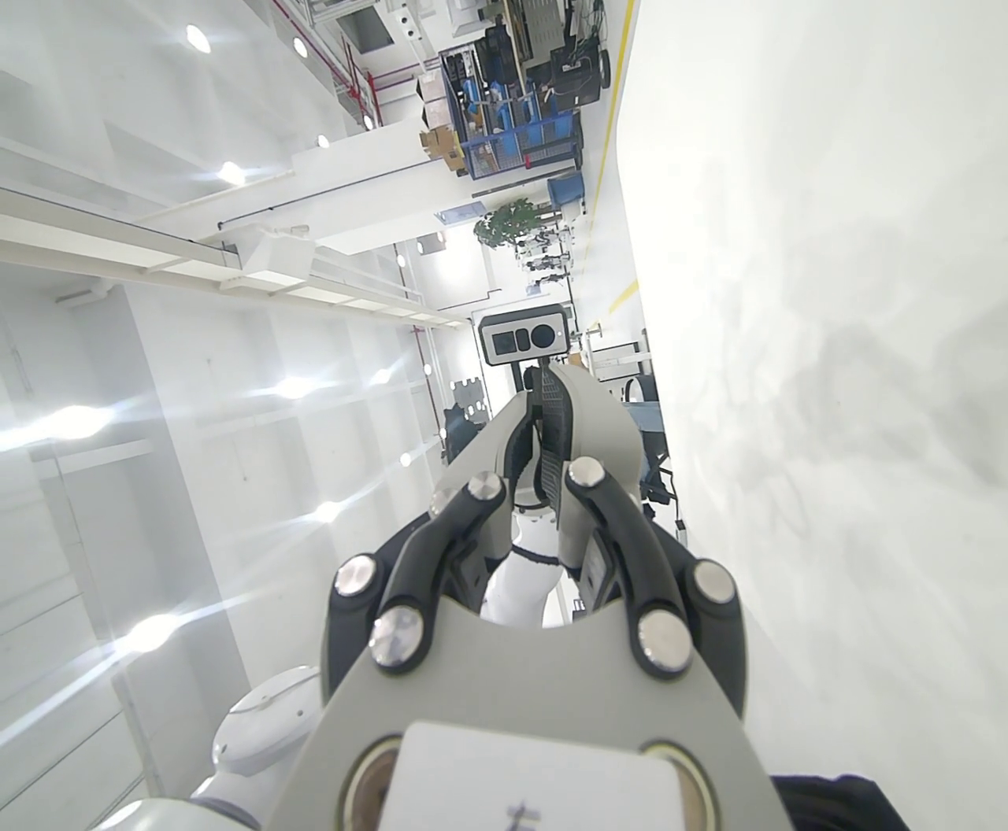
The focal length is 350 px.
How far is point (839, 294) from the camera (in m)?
0.157
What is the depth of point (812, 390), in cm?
18.7
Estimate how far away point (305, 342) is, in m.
5.100
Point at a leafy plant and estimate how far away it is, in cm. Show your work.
Position in the image: (513, 220)
Edges: (480, 240), (535, 208)
Span in pixels = sqrt((535 - 480)**2 + (240 - 208)**2) = 64 px
Actual span ~ 100.5 cm
Distance = focal length * actual span / span in pixels = 350 * 100.5 / 64 = 549.6 cm
